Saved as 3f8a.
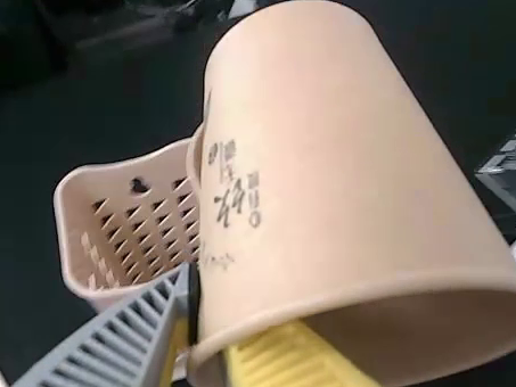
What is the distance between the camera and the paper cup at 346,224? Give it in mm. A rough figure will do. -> ~96 mm
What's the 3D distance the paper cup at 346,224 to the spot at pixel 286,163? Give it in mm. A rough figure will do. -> ~21 mm
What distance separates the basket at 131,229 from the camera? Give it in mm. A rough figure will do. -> ~322 mm
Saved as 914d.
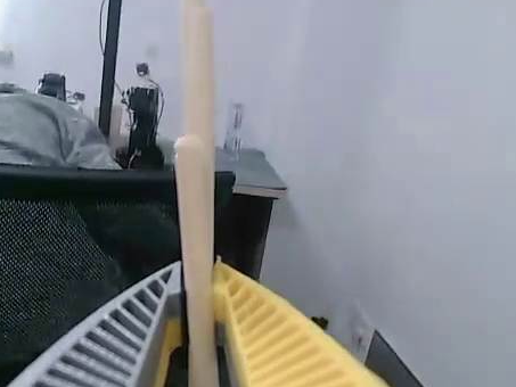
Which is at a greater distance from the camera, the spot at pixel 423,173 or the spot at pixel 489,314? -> the spot at pixel 423,173
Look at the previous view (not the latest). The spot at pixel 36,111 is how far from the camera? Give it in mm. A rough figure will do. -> ~480 mm
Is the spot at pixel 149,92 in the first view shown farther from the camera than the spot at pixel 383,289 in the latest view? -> no
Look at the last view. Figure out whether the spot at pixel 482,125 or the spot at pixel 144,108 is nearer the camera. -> the spot at pixel 482,125
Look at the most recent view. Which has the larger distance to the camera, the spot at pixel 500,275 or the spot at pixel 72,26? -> the spot at pixel 72,26
